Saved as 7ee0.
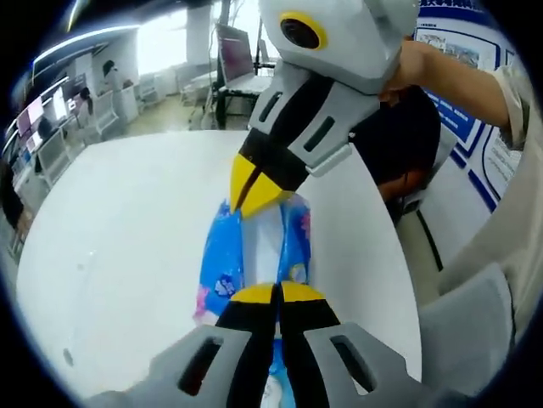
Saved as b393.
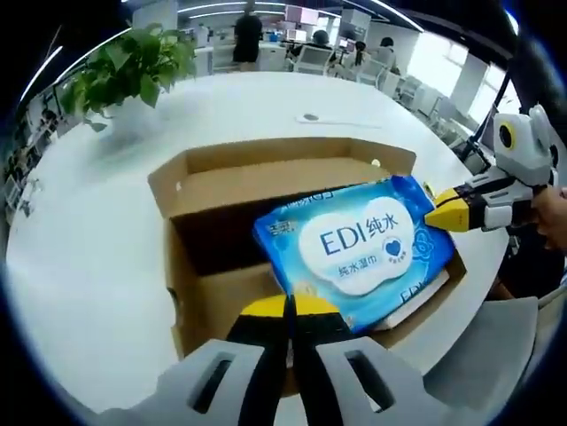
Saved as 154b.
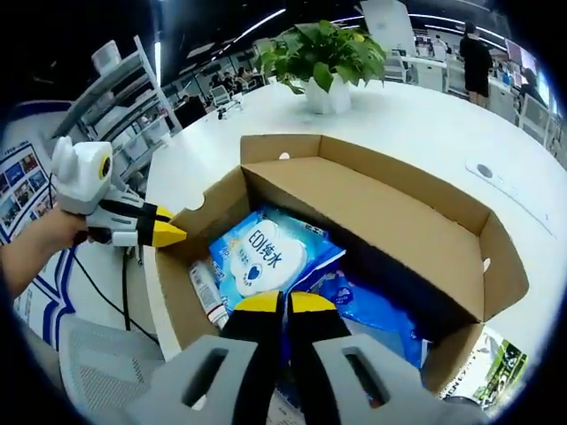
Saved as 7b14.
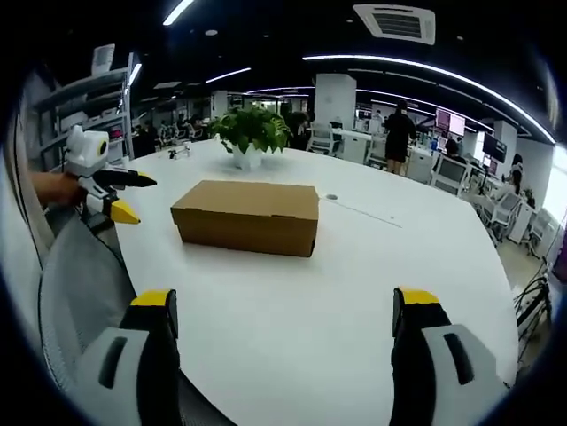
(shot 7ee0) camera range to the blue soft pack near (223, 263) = 12.0 centimeters.
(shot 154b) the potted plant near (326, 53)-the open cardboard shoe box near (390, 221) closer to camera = The open cardboard shoe box.
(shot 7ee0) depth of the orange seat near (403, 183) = 56.1 centimeters.
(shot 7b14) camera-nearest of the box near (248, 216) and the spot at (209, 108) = The box near (248, 216).
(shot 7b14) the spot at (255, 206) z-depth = 35.3 centimeters.
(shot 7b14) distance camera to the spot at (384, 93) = 457.0 centimeters.
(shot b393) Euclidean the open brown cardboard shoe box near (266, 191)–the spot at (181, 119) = 42.1 centimeters.
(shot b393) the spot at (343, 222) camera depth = 15.0 centimeters.
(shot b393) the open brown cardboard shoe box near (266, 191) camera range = 17.8 centimeters.
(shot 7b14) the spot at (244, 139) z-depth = 70.5 centimeters.
